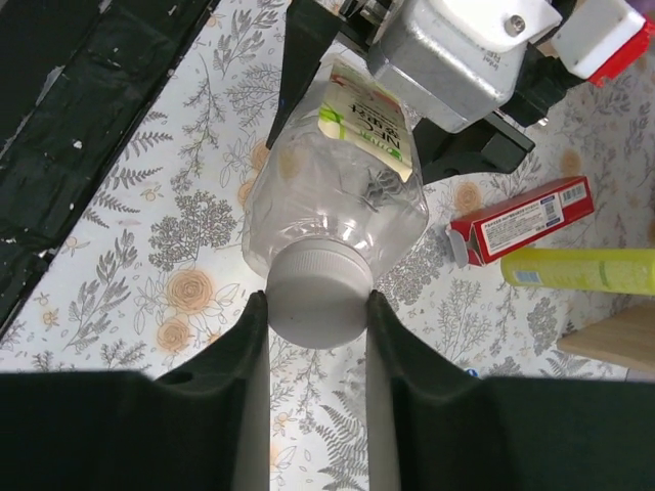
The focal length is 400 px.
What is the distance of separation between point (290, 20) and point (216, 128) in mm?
232

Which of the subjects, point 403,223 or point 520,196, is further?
point 520,196

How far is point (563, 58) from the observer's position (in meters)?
0.116

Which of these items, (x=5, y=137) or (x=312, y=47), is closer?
(x=312, y=47)

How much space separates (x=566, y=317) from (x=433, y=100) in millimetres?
516

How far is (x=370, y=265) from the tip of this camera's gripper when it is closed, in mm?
29

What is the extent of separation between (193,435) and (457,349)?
0.468 metres

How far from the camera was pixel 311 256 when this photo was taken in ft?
0.466

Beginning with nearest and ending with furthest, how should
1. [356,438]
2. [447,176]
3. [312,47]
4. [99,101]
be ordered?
1. [312,47]
2. [447,176]
3. [99,101]
4. [356,438]

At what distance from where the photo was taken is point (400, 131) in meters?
0.214

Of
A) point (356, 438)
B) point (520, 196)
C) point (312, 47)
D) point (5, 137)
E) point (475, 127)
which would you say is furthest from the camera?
point (520, 196)

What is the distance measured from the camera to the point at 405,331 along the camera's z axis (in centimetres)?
10.2

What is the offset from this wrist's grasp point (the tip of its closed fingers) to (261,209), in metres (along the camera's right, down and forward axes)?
(-0.027, -0.037, 0.023)

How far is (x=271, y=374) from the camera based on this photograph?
2.96 inches

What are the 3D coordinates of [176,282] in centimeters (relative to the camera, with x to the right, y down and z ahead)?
(-13.6, 2.9, 35.9)

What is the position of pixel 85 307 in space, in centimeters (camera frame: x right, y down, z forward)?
(-20.3, 4.8, 33.4)

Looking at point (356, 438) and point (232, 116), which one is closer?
point (232, 116)

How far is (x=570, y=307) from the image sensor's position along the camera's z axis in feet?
1.758

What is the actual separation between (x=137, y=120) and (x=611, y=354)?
55.9 cm

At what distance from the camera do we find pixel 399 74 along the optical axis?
0.122 m

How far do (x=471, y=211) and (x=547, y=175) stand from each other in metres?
0.135

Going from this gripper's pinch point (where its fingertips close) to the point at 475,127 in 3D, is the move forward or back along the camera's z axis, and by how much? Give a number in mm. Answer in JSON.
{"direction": "forward", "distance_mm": 47}

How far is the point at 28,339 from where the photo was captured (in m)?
0.319

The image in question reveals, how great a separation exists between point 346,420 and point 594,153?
49.1cm

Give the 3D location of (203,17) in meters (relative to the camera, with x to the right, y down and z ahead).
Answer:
(-0.116, -0.216, 0.371)

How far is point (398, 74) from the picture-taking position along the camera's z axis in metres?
0.122

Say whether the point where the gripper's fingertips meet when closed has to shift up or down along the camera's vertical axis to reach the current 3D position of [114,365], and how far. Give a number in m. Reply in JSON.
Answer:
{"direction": "down", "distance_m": 0.080}
